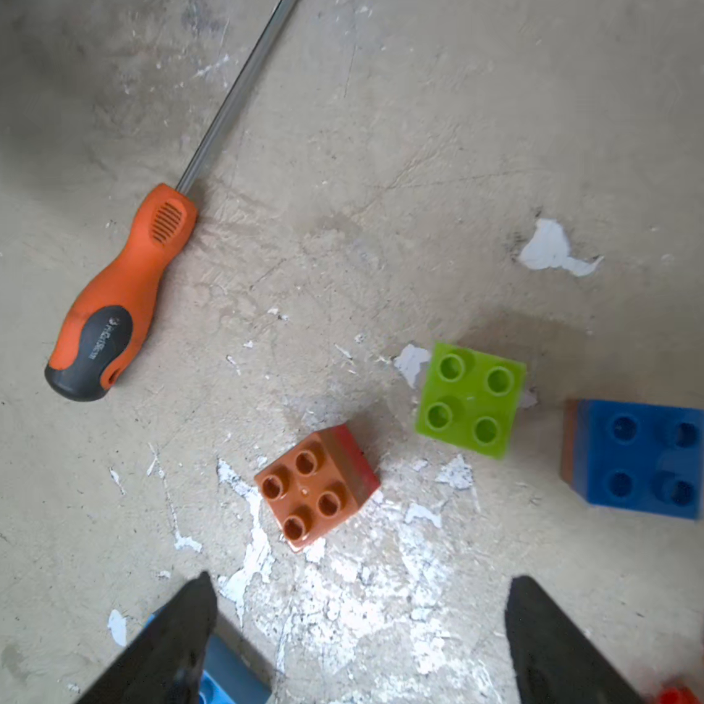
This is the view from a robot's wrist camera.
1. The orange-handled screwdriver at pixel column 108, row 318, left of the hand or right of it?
left
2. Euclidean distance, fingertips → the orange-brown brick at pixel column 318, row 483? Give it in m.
0.063 m
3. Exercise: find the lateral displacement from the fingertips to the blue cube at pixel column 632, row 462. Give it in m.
right 0.086 m
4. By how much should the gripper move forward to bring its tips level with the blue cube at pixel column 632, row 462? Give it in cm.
4.3 cm
